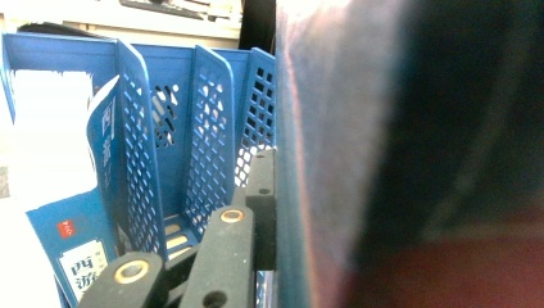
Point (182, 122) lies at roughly 14.5in from the camera.
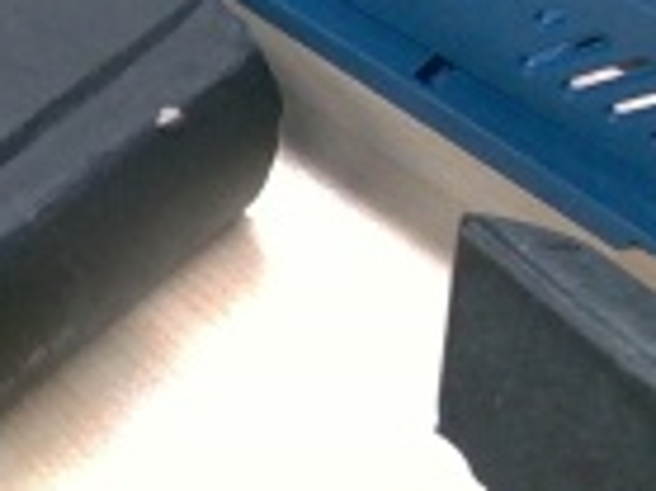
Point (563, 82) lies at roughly 5.9in from the camera.
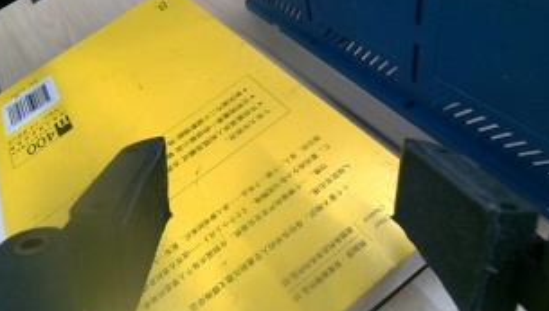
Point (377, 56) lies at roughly 8.6in from the camera.
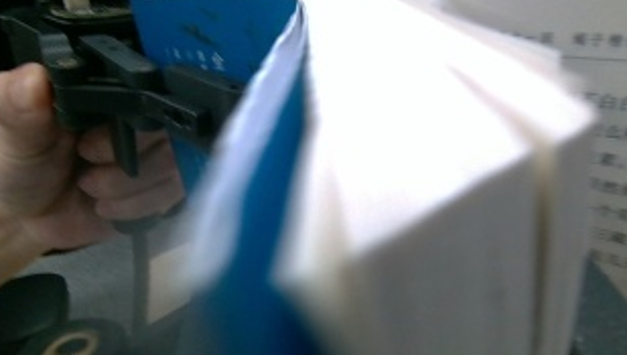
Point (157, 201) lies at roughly 8.8in from the camera.
